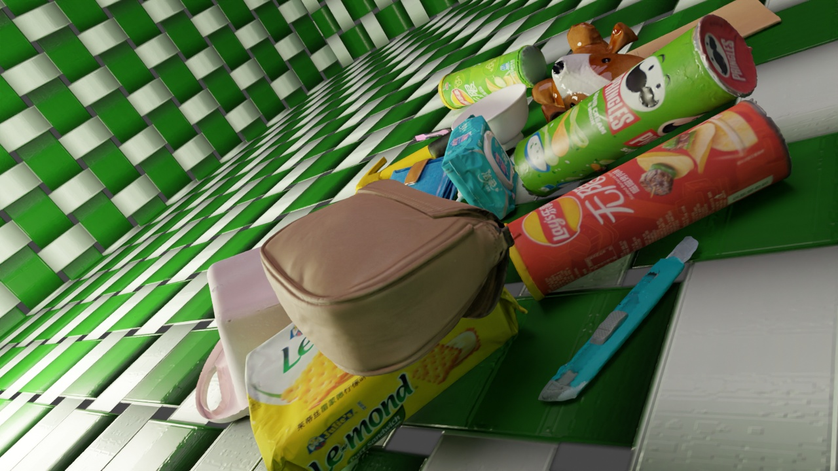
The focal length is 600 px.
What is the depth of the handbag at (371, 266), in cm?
45.1
